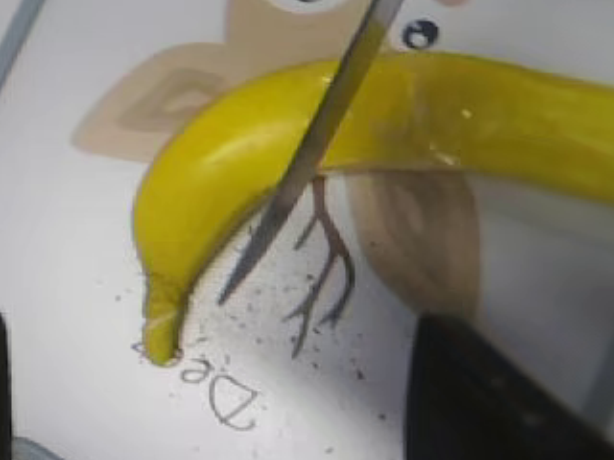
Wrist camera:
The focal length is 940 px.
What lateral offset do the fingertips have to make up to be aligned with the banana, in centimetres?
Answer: right 6
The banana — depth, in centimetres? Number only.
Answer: 27
